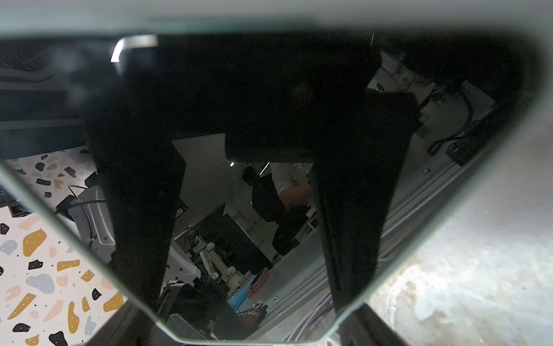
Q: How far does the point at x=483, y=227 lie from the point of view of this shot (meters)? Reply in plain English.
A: Relative to the camera, the point at x=483, y=227 sits at a depth of 0.117 m.
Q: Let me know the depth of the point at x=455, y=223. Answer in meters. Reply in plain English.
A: The point at x=455, y=223 is at a depth of 0.123 m.
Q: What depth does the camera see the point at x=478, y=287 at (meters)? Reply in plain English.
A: From the viewpoint of this photo, the point at x=478, y=287 is 0.126 m away.
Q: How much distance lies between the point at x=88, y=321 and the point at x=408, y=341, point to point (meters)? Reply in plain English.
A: In the real scene, the point at x=88, y=321 and the point at x=408, y=341 are separated by 0.758 m, point to point.
